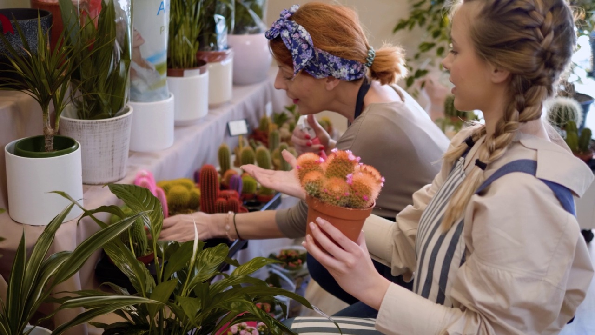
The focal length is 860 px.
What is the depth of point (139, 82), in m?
2.068
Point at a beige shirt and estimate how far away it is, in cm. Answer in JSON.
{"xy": [388, 154], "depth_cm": 189.7}
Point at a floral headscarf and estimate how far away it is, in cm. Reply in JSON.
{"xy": [311, 52], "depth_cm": 191.7}
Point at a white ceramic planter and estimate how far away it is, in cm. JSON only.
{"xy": [40, 184], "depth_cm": 166.4}
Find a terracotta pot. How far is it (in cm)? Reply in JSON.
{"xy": [337, 217], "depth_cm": 143.7}
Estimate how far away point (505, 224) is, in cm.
139.9
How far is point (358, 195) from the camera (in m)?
1.420
